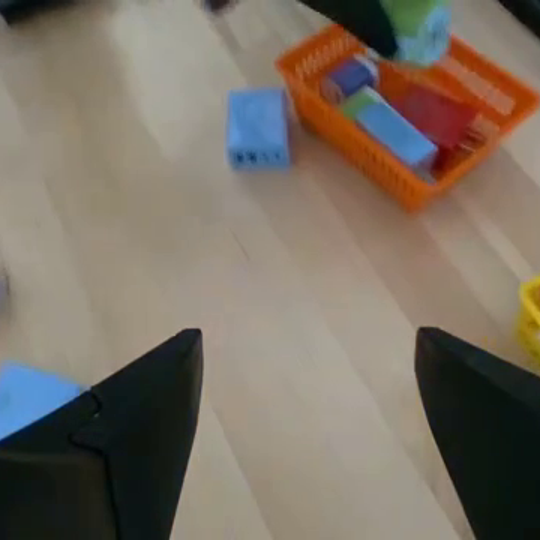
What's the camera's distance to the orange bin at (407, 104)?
Roughly 36.5 centimeters.
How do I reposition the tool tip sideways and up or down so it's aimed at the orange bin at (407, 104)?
Right: 9.2 centimeters, then up: 4.2 centimeters.
